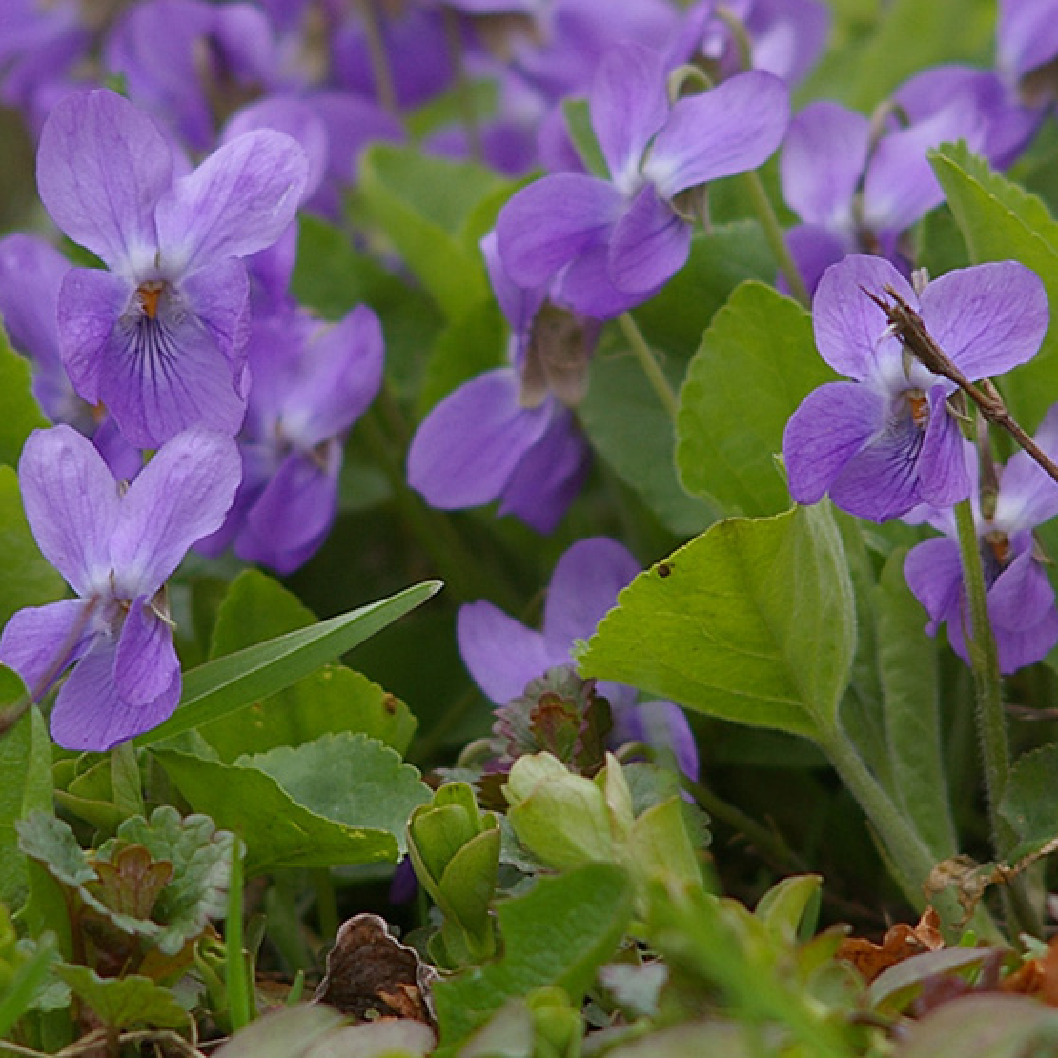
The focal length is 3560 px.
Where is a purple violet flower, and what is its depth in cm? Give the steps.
Location: (159, 262)
Edge pixels: (143, 111), (170, 437)
Apparent size = sqrt((170 - 143)**2 + (437 - 111)**2) = 327 px
Physical size ~ 2.0 cm
Depth = focal length * physical size / apparent size = 3560 * 2.0 / 327 = 21.8 cm
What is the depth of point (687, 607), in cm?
21.8
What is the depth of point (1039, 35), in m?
0.252
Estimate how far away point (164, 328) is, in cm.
22.0
